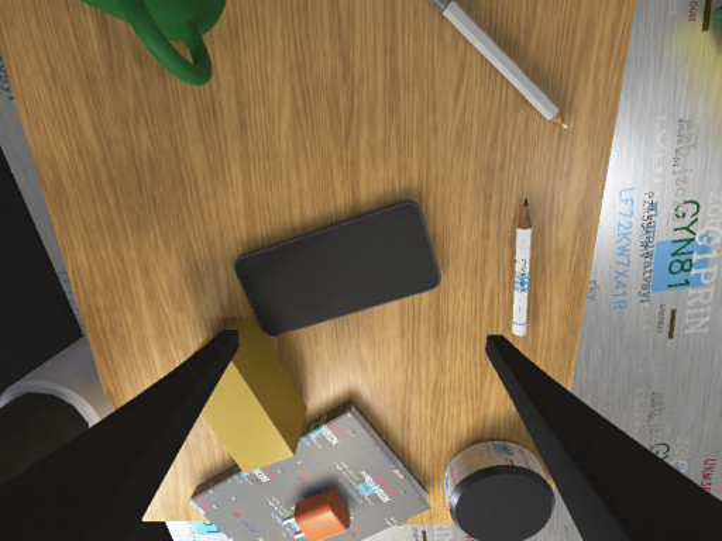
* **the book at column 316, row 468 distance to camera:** 32.9 centimeters
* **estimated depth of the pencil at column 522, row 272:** 27.0 centimeters
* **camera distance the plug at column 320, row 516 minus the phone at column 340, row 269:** 4.2 centimeters
